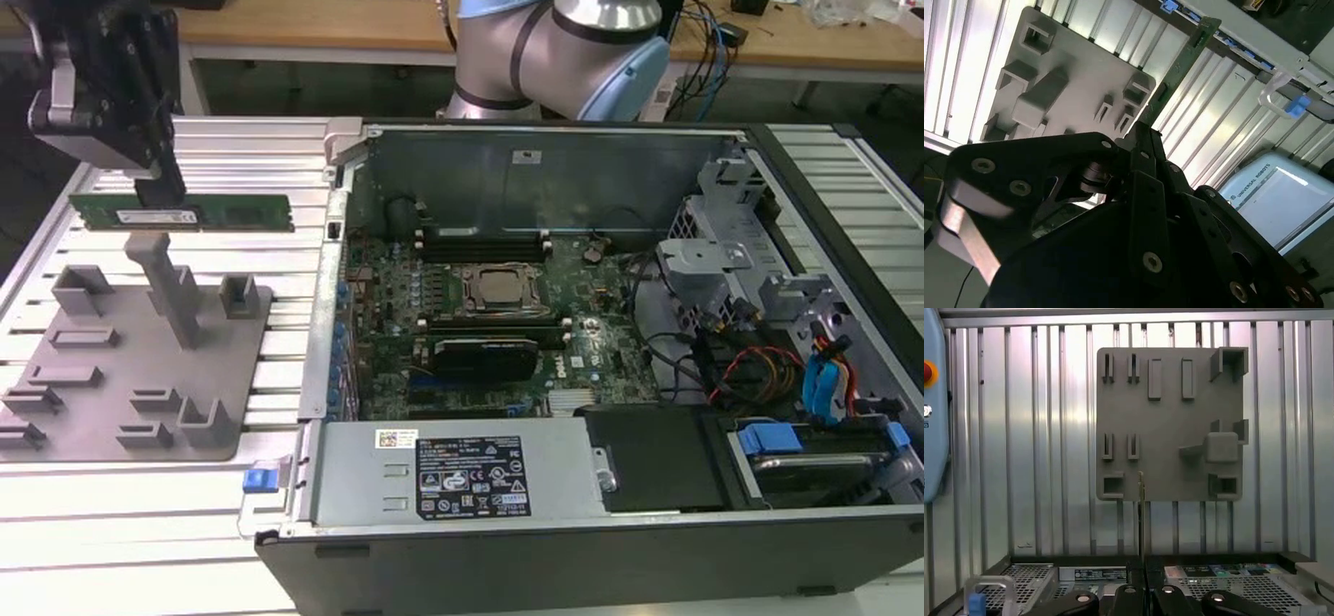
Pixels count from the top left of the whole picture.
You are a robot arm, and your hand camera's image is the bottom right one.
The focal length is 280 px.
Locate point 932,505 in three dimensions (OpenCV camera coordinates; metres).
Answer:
(-0.287, 0.063, 0.404)

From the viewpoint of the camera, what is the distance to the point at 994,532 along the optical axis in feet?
1.328

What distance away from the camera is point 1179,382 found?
0.400 m

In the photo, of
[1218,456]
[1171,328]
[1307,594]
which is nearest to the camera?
[1218,456]

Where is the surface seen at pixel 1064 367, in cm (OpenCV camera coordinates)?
(-9.4, -13.7, 40.9)

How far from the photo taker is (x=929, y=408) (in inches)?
14.59

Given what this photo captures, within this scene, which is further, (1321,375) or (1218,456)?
(1321,375)

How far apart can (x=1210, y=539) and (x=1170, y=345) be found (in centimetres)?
28.7

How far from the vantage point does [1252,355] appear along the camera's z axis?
412 mm

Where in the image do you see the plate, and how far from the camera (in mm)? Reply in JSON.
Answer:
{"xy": [1169, 423], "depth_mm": 401}

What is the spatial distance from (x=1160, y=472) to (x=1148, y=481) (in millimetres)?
21

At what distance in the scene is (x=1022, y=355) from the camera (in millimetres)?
407

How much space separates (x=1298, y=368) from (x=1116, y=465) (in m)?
0.300

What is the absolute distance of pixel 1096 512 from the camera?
407mm

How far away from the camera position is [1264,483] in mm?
409

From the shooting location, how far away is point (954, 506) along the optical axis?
15.91 inches

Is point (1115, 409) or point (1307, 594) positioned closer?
point (1307, 594)

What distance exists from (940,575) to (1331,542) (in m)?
0.569

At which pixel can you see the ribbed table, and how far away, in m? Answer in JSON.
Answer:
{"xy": [1027, 502], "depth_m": 0.406}
